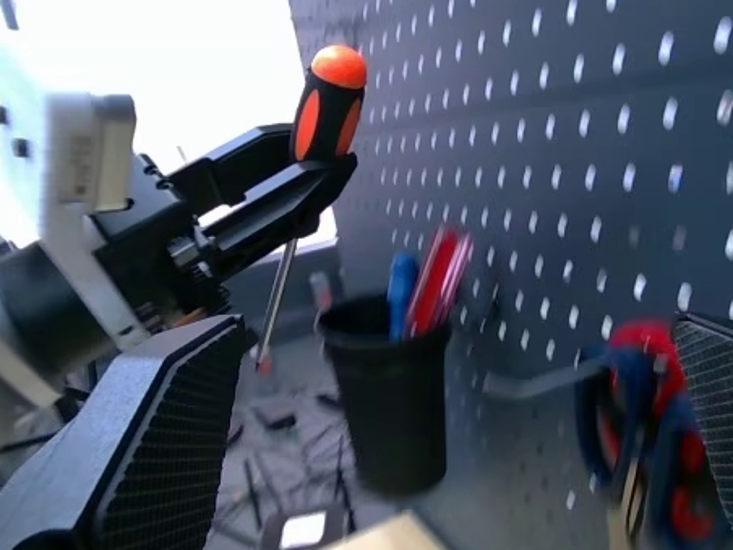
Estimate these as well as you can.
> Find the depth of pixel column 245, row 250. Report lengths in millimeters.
Roughly 256 millimeters
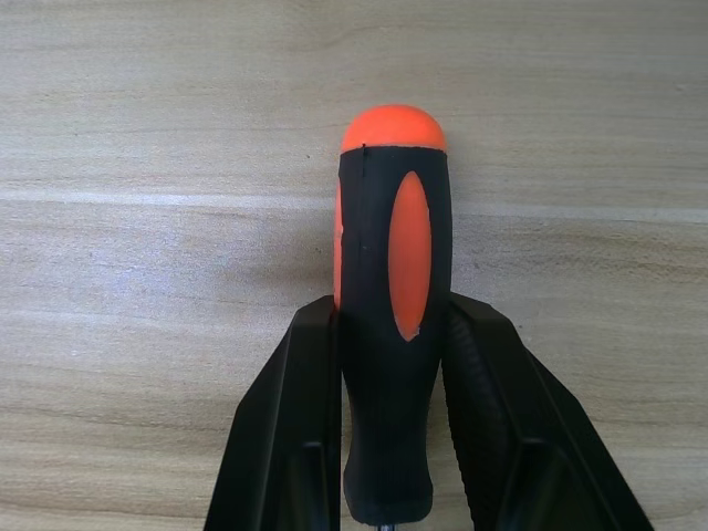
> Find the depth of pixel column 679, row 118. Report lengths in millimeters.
Roughly 114 millimeters
